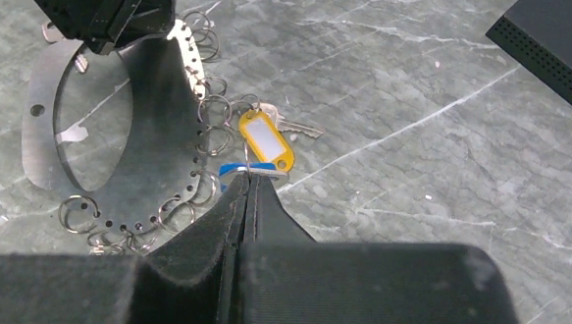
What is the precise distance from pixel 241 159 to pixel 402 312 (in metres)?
0.257

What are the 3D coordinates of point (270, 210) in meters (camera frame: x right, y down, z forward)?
(-0.004, 0.012, 0.107)

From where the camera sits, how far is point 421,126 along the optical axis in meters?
0.310

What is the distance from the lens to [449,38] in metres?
0.339

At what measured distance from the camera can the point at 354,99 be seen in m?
0.310

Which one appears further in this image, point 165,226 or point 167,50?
point 167,50

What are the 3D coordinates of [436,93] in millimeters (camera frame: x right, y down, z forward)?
(112, -51, 320)

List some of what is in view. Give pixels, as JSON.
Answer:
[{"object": "blue-tagged key", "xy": [253, 169]}, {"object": "keyring", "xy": [265, 139]}]

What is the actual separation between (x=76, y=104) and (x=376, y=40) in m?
0.226

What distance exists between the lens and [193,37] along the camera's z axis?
1.022 ft

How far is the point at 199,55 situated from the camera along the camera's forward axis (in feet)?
1.008

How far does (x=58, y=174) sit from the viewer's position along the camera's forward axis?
267mm

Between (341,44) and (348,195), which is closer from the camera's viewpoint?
(348,195)

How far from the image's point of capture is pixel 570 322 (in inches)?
10.89

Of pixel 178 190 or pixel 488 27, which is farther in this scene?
pixel 488 27

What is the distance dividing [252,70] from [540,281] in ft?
0.778

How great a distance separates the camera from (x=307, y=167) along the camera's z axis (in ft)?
0.947

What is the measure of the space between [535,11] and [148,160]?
31.0cm
